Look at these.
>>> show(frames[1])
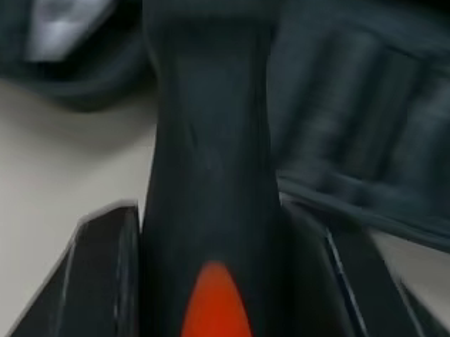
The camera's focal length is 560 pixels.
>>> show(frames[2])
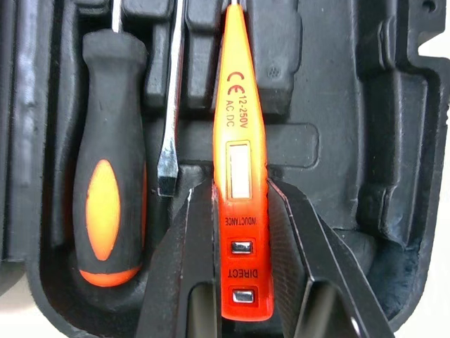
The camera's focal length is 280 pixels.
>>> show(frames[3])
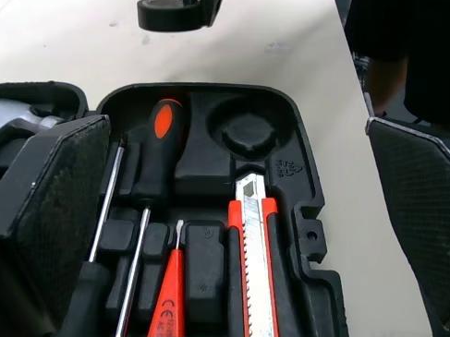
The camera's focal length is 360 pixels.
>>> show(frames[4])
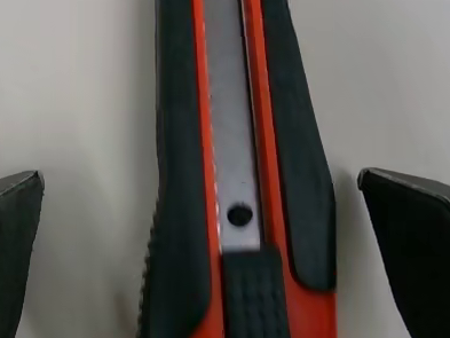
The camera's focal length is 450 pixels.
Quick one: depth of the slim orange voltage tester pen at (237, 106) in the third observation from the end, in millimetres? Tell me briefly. It's 95mm away.
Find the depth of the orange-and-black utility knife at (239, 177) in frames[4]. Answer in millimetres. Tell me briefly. It's 86mm away.
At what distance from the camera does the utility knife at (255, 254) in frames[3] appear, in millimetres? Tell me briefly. I'd estimate 178mm.
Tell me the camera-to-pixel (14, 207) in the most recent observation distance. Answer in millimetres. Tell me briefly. 79mm or so.
